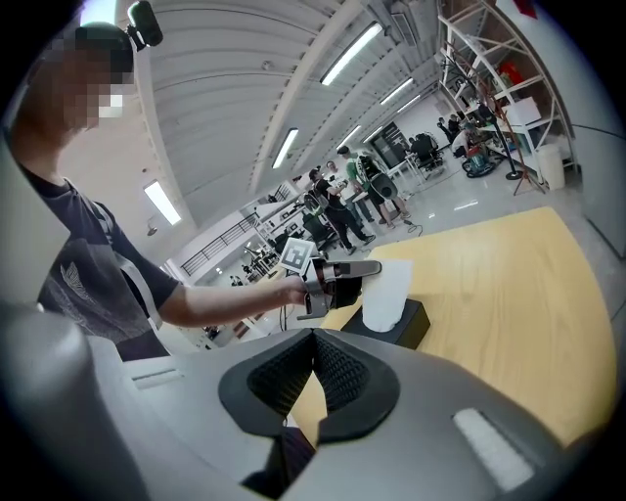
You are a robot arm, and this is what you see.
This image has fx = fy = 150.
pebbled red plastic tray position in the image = Not found
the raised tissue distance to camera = 242 mm
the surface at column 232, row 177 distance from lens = 2863 mm
